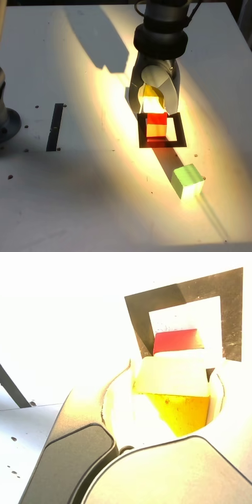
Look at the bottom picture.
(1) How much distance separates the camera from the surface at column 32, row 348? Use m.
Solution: about 0.231 m
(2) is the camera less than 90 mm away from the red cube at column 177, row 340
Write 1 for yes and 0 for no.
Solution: 0
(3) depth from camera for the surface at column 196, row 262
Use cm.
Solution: about 15.7 cm
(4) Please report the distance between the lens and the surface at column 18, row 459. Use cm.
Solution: about 38.1 cm
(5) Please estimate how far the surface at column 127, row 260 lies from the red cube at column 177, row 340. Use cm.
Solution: about 7.6 cm
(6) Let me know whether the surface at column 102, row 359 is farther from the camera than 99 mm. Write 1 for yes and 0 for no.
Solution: 1
